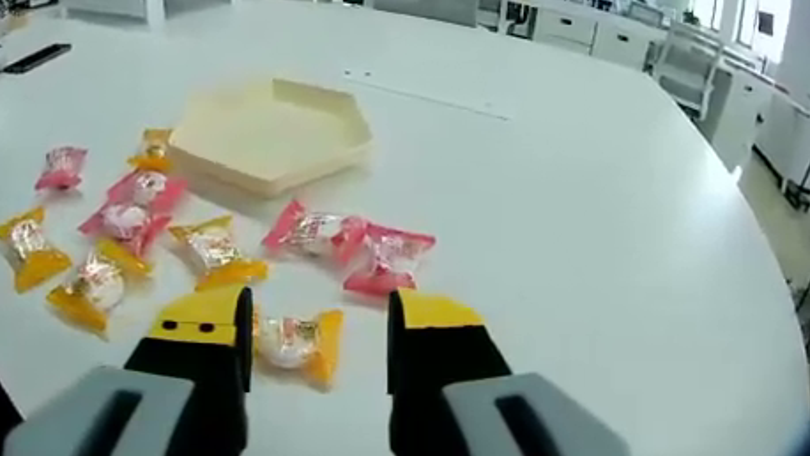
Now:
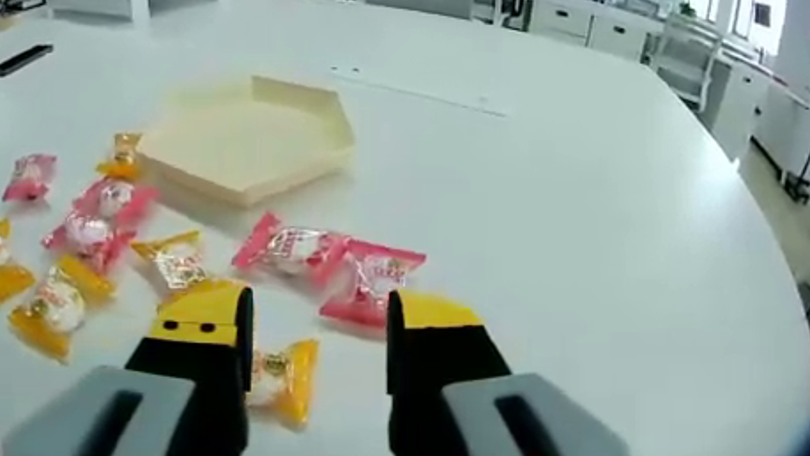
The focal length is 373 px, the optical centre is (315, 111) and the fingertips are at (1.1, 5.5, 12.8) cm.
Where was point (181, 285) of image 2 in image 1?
[217, 263]
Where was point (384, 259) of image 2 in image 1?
[399, 240]
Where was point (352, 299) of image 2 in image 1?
[373, 274]
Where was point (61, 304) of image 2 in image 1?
[102, 282]
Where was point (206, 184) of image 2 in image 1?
[236, 175]
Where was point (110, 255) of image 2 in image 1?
[147, 238]
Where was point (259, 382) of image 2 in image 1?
[291, 347]
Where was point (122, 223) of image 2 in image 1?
[158, 210]
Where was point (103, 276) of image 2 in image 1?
[140, 257]
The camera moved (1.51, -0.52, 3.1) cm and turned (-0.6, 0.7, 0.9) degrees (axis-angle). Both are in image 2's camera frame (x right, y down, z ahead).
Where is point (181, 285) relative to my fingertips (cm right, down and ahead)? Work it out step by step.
Same point in image 1: (217, 263)
Lens distortion: too large to triangulate
Depth by eye ≈ 19.7 cm
Right of the camera ≈ -8.1 cm
Down from the camera ≈ 10.5 cm
Offset = (right, down, depth) − fingertips = (-8.1, 10.5, 19.7) − (1.1, 5.5, 12.8) = (-9.2, 5.0, 6.9) cm
Between the fingers? no
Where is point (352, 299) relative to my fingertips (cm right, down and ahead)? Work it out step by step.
Same point in image 1: (373, 274)
Lens distortion: too large to triangulate
Depth by eye ≈ 19.0 cm
Right of the camera ≈ 2.1 cm
Down from the camera ≈ 10.6 cm
Offset = (right, down, depth) − fingertips = (2.1, 10.6, 19.0) − (1.1, 5.5, 12.8) = (1.0, 5.1, 6.2) cm
Between the fingers? no
